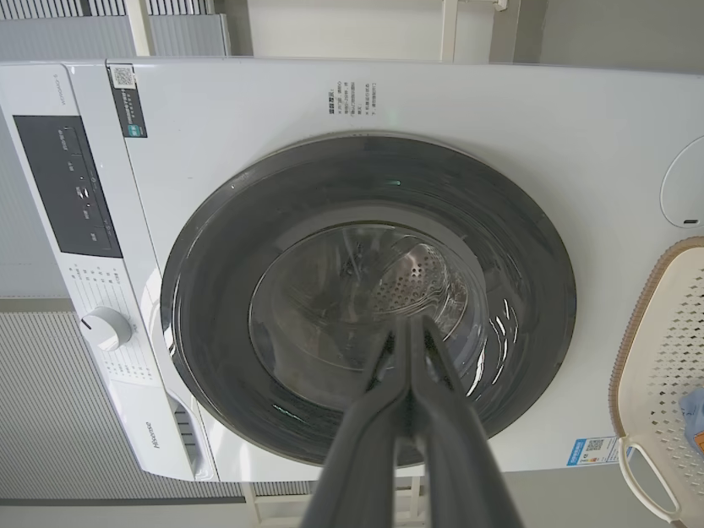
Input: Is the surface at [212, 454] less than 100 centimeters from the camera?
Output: yes
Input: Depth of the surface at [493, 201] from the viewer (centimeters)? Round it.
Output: 38 centimeters
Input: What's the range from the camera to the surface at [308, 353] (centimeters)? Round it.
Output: 56 centimeters
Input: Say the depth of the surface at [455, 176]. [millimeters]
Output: 371 millimeters
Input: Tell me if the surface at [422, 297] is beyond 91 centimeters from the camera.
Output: no
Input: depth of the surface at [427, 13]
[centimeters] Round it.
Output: 108 centimeters
